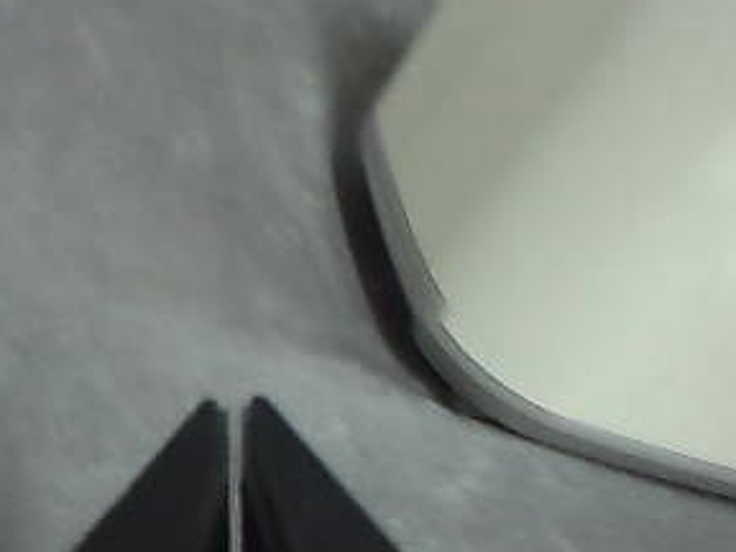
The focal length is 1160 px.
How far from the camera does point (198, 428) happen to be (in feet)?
0.376

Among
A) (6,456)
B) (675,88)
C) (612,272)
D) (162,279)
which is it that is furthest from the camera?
(162,279)

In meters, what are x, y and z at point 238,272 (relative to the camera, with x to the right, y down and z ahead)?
(-0.039, -0.001, 0.349)

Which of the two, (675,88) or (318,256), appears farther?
(318,256)

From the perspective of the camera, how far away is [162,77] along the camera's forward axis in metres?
0.409

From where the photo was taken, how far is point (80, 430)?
276 millimetres

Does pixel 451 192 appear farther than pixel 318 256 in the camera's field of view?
No

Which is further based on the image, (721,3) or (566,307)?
(566,307)

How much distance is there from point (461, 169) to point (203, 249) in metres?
0.081

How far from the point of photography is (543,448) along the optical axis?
36.1 cm

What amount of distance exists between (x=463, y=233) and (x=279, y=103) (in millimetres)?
134

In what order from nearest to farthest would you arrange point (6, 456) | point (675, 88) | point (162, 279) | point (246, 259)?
point (6, 456) < point (675, 88) < point (162, 279) < point (246, 259)

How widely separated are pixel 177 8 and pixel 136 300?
7.06 inches

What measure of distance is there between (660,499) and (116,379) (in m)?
0.175

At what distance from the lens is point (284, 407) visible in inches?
12.48

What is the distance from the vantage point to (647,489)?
1.223ft

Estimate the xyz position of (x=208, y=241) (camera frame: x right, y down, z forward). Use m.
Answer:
(-0.049, -0.010, 0.353)

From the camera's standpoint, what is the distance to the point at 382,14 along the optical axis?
55.1cm

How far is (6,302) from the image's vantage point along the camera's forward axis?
0.960 ft

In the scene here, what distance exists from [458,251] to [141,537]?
9.67 inches

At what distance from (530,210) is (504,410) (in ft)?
0.194

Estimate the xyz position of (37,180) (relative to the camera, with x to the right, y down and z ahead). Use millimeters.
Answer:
(-97, -28, 333)

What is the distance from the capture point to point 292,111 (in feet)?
1.437
